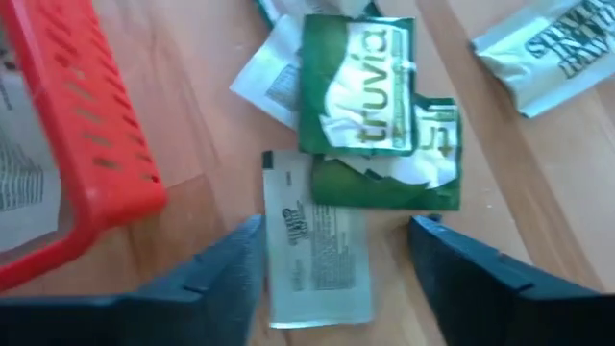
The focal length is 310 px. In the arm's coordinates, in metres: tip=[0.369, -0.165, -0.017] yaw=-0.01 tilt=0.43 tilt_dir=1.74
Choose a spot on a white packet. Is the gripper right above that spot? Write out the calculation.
White packet: at (548, 48)
Where the gripper would land: (341, 226)
Error right in the picture ~ 0.064 m
Error up in the picture ~ 0.058 m
Picture right, in the arm's axes = (cos(yaw), sin(yaw)) = (cos(-0.01), sin(-0.01)) = (1.000, -0.010)
Picture up, in the arm's axes = (-sin(yaw), cos(yaw)) = (0.010, 1.000)
Move = error right * picture right + error up * picture up = 0.064 * (1.000, -0.010) + 0.058 * (0.010, 1.000) = (0.065, 0.057) m
Target = tip + move = (0.369, -0.165) + (0.065, 0.057) = (0.434, -0.108) m
Length of the move = sqrt(0.065**2 + 0.057**2) = 0.086 m
Lined up (within 0.02 m)? 0.086 >= 0.02, so no
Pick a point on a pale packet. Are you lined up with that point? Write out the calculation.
Pale packet: at (317, 252)
Where the gripper would land: (341, 226)
Error right in the picture ~ -0.008 m
Error up in the picture ~ -0.007 m
Picture right, in the arm's axes = (cos(yaw), sin(yaw)) = (cos(-0.01), sin(-0.01)) = (1.000, -0.010)
Picture up, in the arm's axes = (-sin(yaw), cos(yaw)) = (0.010, 1.000)
Move = error right * picture right + error up * picture up = -0.008 * (1.000, -0.010) + (-0.007) * (0.010, 1.000) = (-0.008, -0.007) m
Target = tip + move = (0.369, -0.165) + (-0.008, -0.007) = (0.361, -0.172) m
Length of the move = sqrt((-0.008)**2 + (-0.007)**2) = 0.011 m
Lined up (within 0.02 m)? 0.011 < 0.02, so yes
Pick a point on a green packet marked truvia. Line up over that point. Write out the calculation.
Green packet marked truvia: at (357, 86)
Where the gripper would land: (341, 226)
Error right in the picture ~ 0.005 m
Error up in the picture ~ 0.045 m
Picture right, in the arm's axes = (cos(yaw), sin(yaw)) = (cos(-0.01), sin(-0.01)) = (1.000, -0.010)
Picture up, in the arm's axes = (-sin(yaw), cos(yaw)) = (0.010, 1.000)
Move = error right * picture right + error up * picture up = 0.005 * (1.000, -0.010) + 0.045 * (0.010, 1.000) = (0.005, 0.045) m
Target = tip + move = (0.369, -0.165) + (0.005, 0.045) = (0.374, -0.120) m
Length of the move = sqrt(0.005**2 + 0.045**2) = 0.045 m
Lined up before moving (within 0.02 m)? 0.045 >= 0.02, so no
